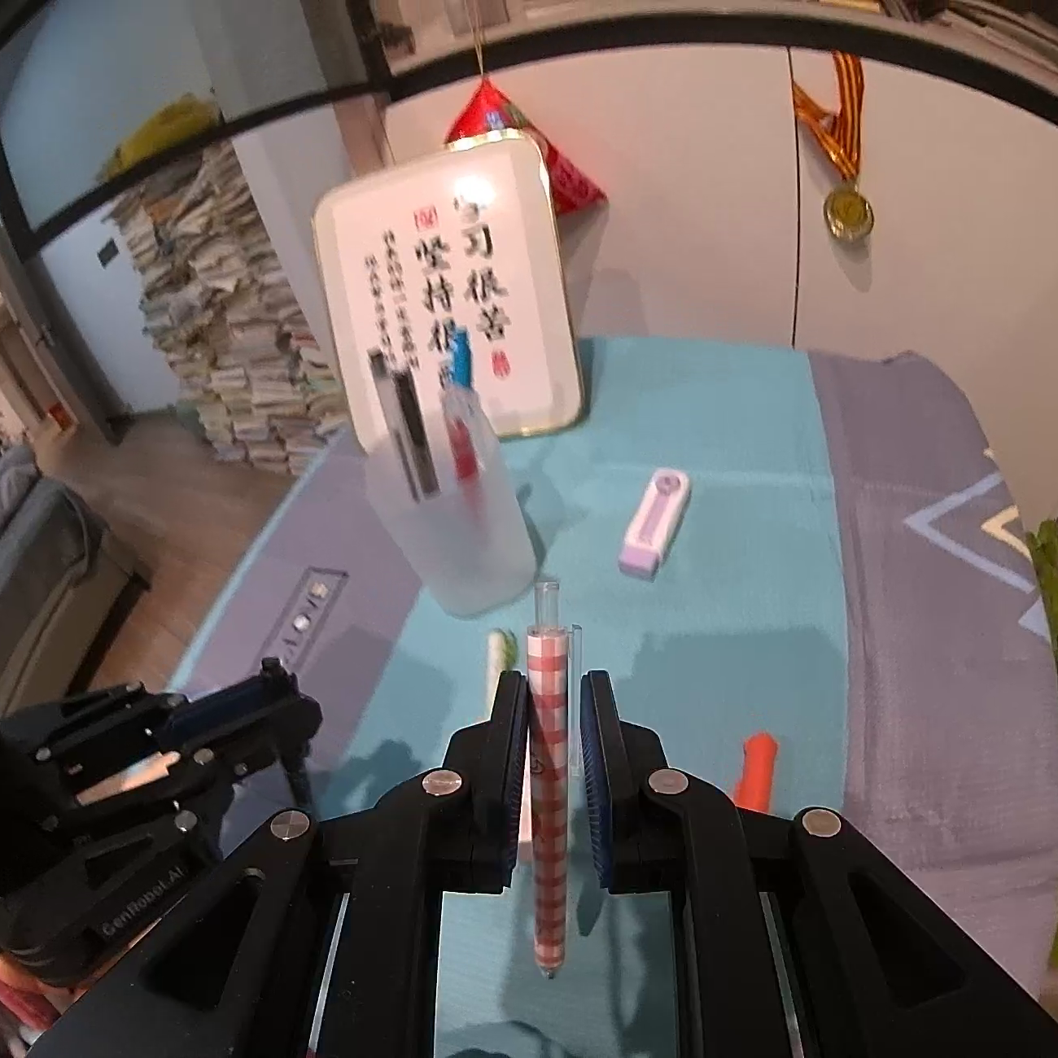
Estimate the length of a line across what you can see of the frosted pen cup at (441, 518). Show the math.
Real span ≈ 6.3 cm
Opposite edges: (397, 542), (512, 481)
Span in the image = sqrt((512 - 397)^2 + (542 - 481)^2) = 130 px
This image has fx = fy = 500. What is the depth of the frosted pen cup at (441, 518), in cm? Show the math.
Depth = focal length * real span / span in the image = 500 * 6.3 / 130 = 24.2 cm
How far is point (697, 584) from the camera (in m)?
0.270
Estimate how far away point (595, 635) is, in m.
0.263
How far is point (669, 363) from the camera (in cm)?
41.1
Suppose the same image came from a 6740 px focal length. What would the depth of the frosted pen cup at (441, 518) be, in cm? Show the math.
Depth = focal length * real span / span in the image = 6740 * 6.3 / 130 = 326.6 cm
